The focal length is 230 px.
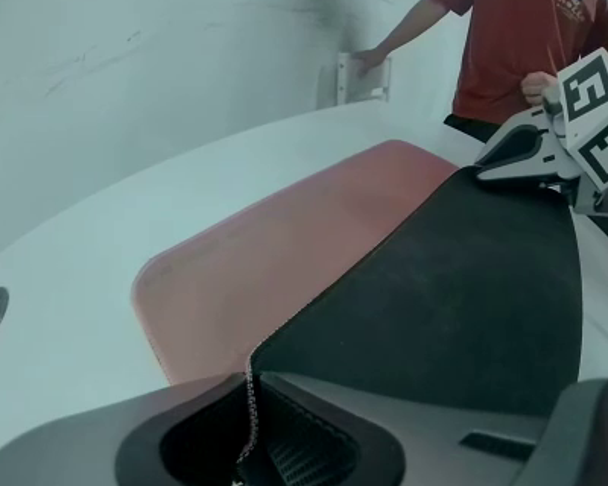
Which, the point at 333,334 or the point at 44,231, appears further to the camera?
the point at 44,231

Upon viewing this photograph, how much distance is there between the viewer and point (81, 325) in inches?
4.27

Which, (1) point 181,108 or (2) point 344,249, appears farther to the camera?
(1) point 181,108

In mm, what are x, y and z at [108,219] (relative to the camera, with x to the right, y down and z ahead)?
(-199, -30, 183)

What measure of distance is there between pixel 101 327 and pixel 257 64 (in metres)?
0.561

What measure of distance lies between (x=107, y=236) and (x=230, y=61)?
42.5 cm

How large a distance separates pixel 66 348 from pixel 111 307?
0.154ft

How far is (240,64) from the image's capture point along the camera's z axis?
1.337 ft

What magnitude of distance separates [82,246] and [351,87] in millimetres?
765

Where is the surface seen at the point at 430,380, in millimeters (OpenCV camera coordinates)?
(86, 85, 130)

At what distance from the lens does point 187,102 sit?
0.362 metres

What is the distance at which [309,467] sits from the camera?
6.7 centimetres

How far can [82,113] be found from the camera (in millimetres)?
226

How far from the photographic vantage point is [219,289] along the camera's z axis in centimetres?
14.2

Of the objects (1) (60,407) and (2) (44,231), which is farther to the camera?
(2) (44,231)

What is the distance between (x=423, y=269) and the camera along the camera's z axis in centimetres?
17.1

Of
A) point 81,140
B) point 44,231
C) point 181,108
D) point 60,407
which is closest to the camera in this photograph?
point 60,407

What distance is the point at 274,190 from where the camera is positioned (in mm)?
229

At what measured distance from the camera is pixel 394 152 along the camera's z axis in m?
0.308

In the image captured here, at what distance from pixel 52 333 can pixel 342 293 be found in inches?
8.58

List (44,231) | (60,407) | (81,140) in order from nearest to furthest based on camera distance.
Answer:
(60,407) < (44,231) < (81,140)

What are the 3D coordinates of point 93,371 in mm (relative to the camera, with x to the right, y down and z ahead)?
(-129, 81, 91)

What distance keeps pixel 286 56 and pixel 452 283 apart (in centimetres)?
58.9
